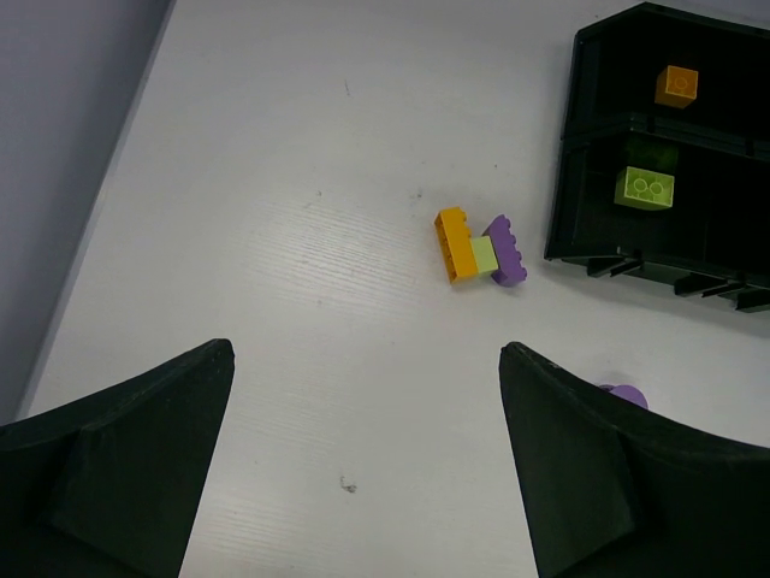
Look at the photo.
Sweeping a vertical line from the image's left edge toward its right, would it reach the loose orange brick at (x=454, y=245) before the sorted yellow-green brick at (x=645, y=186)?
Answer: yes
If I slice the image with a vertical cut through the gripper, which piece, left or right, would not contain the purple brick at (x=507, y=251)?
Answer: left
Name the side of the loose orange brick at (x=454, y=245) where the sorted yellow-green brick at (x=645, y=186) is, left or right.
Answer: right
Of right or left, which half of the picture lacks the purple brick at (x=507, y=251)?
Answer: left
